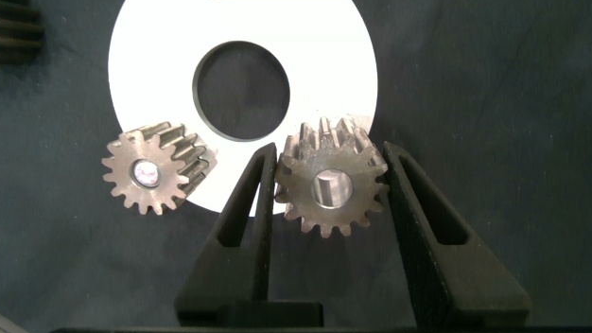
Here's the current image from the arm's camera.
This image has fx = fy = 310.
the spot at x=80, y=148 depth value: 7.1 inches
the spot at x=195, y=131 vs the planetary gear seen at x=331, y=184 closest: the planetary gear seen at x=331, y=184
the spot at x=85, y=18 depth value: 6.2 inches
camera range to the spot at x=541, y=254: 7.1 inches
viewer distance to the spot at x=114, y=63: 6.2 inches
depth at the spot at x=491, y=148: 6.4 inches
Distance (the planetary gear seen at x=331, y=184, the spot at x=85, y=18): 6.0 inches
